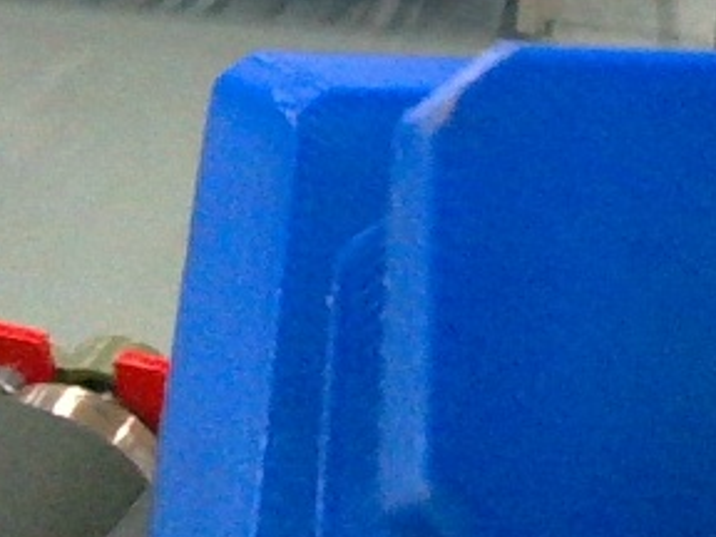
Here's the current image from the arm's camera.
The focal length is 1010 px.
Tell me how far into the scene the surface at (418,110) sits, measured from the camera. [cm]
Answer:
5.8 centimeters
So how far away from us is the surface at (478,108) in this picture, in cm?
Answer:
5.7 centimeters
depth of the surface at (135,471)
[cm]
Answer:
43.3 centimeters
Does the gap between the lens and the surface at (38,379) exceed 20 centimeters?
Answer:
yes
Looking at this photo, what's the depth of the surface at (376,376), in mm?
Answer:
66 millimeters
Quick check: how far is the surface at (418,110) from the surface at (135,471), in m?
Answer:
0.398 meters
